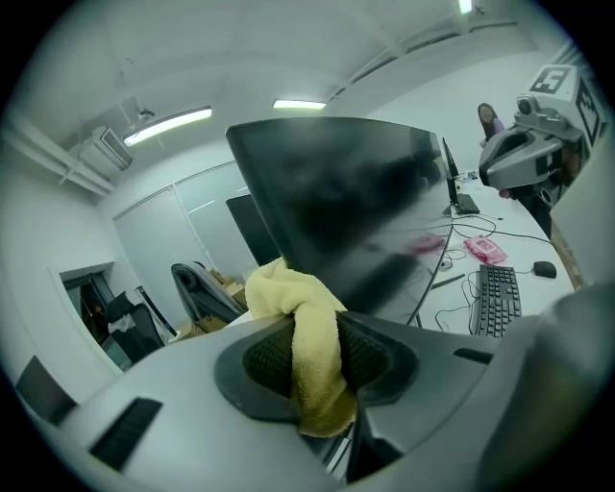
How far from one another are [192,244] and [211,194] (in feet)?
2.779

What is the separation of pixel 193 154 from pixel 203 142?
27.2 cm

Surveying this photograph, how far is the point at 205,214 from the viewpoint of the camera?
1.976 m

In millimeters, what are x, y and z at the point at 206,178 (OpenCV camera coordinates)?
(-1660, -1047, 1950)

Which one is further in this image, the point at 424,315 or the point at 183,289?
the point at 183,289

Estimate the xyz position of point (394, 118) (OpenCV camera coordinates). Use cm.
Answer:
(188.6, -273.6, 232.2)

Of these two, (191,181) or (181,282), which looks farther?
(191,181)

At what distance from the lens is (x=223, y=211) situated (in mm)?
2135

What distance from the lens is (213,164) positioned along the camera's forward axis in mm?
1994

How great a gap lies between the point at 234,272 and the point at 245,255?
345 mm

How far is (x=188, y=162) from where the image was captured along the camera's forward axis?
176.5 centimetres

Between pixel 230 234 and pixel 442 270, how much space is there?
2.535 metres

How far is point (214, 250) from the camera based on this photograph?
2075mm

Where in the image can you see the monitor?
(355, 211)

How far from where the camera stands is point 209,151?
1.923 meters

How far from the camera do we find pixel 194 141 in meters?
1.761

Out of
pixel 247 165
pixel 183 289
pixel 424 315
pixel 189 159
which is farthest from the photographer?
pixel 189 159

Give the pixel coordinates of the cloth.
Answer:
(306, 336)

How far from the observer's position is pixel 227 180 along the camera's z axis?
2144 millimetres
